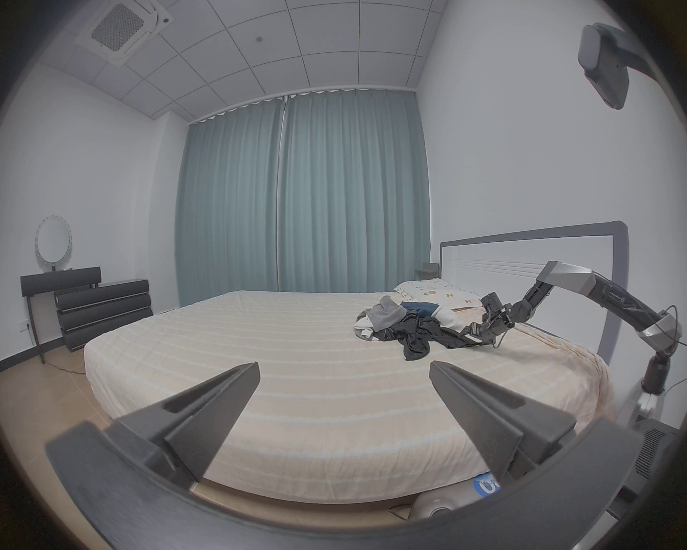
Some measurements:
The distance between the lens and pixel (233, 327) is 0.79 m.
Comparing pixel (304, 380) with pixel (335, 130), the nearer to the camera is pixel (304, 380).
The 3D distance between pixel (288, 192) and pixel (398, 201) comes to 1.21 m.
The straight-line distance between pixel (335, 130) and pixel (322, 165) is 0.49 m.
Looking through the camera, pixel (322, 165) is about 1.88 m away.
